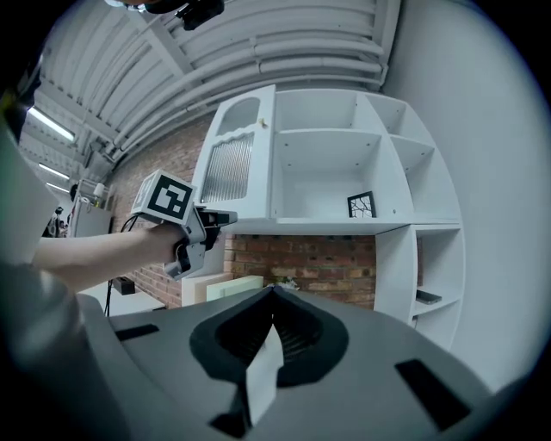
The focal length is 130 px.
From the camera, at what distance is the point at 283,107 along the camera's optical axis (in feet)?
1.76

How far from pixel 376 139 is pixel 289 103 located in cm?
44.5

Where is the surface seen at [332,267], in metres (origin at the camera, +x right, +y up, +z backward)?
(0.263, -0.210, -0.550)

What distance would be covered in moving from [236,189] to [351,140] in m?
0.44

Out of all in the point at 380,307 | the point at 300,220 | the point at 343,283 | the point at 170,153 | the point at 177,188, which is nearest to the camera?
the point at 177,188

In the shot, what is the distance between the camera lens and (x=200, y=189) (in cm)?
38.9

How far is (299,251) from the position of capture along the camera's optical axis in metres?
0.59

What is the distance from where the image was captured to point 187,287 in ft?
1.09

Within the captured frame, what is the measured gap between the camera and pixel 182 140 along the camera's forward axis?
1.01 meters

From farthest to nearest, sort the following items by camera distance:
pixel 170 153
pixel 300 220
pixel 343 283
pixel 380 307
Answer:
pixel 170 153 > pixel 343 283 > pixel 380 307 > pixel 300 220

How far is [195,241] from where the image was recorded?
0.18 m

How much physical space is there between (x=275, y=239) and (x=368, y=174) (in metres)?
0.52

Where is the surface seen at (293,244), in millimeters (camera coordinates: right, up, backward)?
(84, -107, -608)

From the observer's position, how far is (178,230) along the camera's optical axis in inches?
6.78

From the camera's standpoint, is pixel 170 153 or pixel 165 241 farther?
pixel 170 153

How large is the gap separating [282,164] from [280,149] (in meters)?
0.09

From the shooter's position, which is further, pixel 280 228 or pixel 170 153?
pixel 170 153

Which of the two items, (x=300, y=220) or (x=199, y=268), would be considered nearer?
(x=199, y=268)

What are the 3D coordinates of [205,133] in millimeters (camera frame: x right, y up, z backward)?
(-624, 783, -948)

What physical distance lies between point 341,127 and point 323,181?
39.3cm

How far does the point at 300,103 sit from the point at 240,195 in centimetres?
59.0

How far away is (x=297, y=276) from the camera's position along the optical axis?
571 millimetres

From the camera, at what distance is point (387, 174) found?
0.35 m
